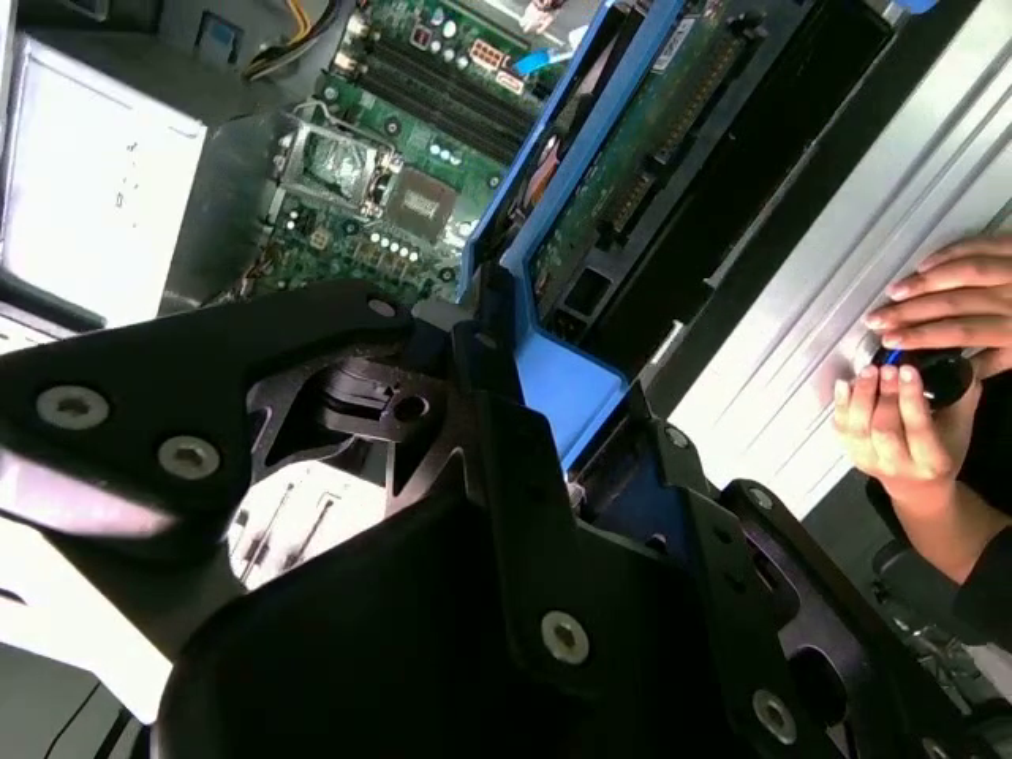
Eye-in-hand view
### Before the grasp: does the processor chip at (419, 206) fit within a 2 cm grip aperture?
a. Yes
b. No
b

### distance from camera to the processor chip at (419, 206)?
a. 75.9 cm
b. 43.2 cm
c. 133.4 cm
b

